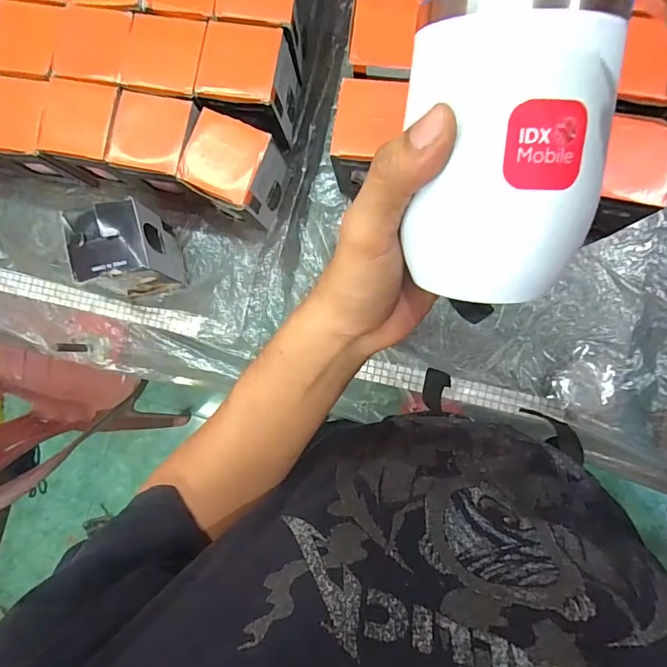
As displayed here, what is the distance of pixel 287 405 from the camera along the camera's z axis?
278 millimetres

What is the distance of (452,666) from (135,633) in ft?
0.433

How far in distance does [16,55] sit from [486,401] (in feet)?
2.372

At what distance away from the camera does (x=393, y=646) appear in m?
0.179

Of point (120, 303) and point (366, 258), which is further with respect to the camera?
point (120, 303)

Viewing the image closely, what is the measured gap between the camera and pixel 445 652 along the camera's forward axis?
0.595 ft

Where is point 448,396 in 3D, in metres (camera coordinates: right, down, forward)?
(0.153, 0.084, 0.607)

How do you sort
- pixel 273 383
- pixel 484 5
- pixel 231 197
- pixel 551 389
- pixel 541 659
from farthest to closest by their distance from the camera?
pixel 551 389 → pixel 231 197 → pixel 273 383 → pixel 541 659 → pixel 484 5

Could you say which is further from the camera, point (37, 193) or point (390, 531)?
point (37, 193)

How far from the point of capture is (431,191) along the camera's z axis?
7.10 inches

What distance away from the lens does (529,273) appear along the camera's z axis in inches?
7.07

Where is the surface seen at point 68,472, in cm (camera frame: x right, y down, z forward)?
(-92.2, 48.4, 159.1)

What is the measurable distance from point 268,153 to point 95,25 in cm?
25.4

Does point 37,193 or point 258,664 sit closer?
point 258,664

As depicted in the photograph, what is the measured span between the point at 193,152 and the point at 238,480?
395 mm

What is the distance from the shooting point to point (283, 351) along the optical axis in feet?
0.857

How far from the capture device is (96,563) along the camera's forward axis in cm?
24.5

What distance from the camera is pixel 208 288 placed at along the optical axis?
25.34 inches

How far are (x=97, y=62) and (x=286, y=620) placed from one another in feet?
2.032

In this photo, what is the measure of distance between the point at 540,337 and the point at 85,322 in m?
0.637

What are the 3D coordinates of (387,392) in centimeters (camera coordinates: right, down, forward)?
(7.4, 8.0, 62.6)

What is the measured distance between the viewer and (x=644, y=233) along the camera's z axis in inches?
23.41

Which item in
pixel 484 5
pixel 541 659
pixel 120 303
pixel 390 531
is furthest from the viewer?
pixel 120 303
